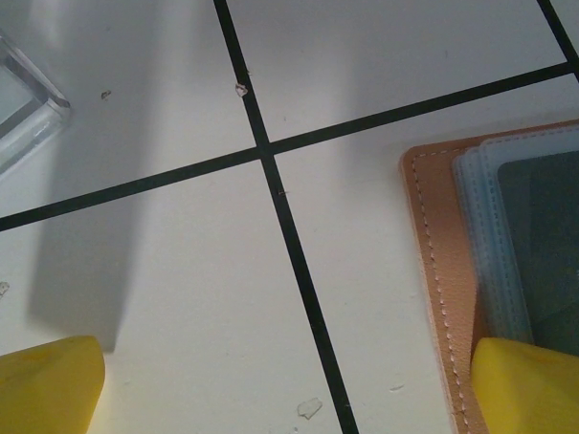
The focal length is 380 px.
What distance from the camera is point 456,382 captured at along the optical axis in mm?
96

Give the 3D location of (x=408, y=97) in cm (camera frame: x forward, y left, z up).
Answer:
(11.4, -3.6, 3.6)

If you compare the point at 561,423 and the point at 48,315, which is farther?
the point at 48,315

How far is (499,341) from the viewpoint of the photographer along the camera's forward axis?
0.088 metres

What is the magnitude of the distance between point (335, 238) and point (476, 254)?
36mm

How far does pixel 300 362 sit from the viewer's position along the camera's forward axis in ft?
0.321

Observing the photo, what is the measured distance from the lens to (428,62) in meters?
0.117

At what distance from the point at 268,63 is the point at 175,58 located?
0.029 m

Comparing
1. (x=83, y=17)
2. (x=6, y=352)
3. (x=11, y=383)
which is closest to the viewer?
(x=11, y=383)

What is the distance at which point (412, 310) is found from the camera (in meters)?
0.101

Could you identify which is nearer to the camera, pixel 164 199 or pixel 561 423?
pixel 561 423

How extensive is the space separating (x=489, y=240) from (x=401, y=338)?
34 millimetres

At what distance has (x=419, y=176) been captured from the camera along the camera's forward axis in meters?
0.107

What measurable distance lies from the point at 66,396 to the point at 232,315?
41 millimetres

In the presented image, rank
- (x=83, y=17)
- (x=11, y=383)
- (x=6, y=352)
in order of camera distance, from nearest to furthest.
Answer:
(x=11, y=383), (x=6, y=352), (x=83, y=17)

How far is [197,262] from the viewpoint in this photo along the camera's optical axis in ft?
0.338

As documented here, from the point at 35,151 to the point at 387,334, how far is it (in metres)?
0.113

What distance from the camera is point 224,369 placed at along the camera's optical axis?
97mm

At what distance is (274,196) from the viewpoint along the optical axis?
0.107 m

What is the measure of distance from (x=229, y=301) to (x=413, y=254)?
0.052 meters

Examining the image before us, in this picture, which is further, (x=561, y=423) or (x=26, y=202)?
(x=26, y=202)

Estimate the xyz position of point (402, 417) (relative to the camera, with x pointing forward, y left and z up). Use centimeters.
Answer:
(9.5, -2.9, -5.1)

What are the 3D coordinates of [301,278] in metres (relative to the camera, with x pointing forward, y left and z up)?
(0.103, -0.003, -0.017)
